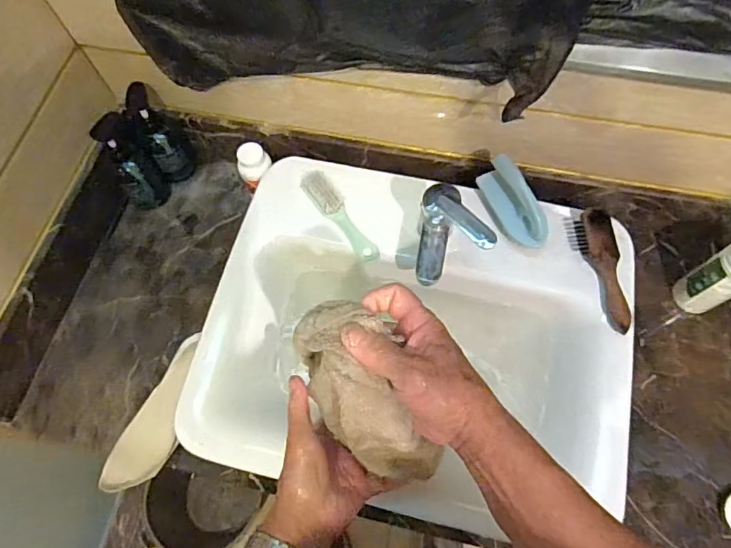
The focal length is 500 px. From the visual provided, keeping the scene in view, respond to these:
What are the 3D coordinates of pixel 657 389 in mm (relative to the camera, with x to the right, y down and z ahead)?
(405, 160, 697)

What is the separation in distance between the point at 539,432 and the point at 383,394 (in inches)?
13.85

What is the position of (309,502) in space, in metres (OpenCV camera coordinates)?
(-0.050, 0.205, 0.447)

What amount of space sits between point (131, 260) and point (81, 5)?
1.235 ft

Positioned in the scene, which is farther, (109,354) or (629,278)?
(109,354)

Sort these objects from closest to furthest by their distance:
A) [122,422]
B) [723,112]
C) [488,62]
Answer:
1. [488,62]
2. [723,112]
3. [122,422]

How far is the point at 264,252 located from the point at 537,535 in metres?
0.48

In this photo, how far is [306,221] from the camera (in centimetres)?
71.1

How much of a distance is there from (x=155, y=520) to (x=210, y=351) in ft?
2.40

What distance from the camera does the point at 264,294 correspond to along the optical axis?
0.69 meters

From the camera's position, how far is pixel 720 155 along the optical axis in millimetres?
646

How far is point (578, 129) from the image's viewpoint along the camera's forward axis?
2.212 ft

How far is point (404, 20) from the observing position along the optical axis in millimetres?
517

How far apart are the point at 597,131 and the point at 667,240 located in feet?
0.74

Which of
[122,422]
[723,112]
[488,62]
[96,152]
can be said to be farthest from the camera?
[96,152]

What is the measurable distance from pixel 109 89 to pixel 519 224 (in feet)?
2.19

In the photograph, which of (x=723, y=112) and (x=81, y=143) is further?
(x=81, y=143)

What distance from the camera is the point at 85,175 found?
78.2 centimetres

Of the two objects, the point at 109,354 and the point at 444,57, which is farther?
the point at 109,354

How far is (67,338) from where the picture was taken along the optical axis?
76.0 cm

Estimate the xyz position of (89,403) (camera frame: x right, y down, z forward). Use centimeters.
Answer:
(-40.0, 18.8, 72.1)

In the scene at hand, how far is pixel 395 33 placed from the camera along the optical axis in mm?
534

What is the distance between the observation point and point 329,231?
27.78 inches
